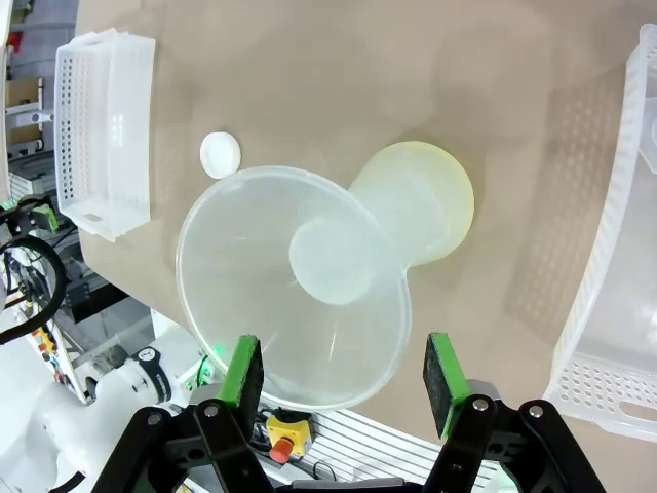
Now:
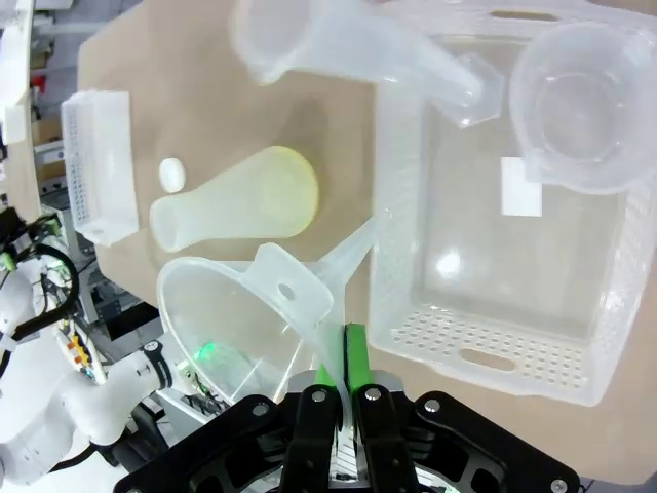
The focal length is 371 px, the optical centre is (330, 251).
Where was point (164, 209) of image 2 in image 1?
[329, 233]
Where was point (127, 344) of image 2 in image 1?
[92, 327]
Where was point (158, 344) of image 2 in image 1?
[155, 352]
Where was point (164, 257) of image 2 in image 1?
[187, 259]
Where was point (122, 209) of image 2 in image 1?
[132, 192]
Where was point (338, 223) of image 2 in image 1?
[484, 251]
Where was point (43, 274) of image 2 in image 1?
[7, 253]
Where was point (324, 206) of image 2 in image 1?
[470, 229]
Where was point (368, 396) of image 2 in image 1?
on the gripper
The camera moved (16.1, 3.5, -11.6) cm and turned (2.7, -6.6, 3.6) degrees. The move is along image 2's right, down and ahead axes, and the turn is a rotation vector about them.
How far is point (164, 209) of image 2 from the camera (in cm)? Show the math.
Match in image 1: (329, 233)
Lens distortion: too large to triangulate
Depth by eye: about 29.3 cm
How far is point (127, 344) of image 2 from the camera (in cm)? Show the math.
Match in image 1: (92, 327)
Lens distortion: too large to triangulate
Depth by eye: about 299.4 cm
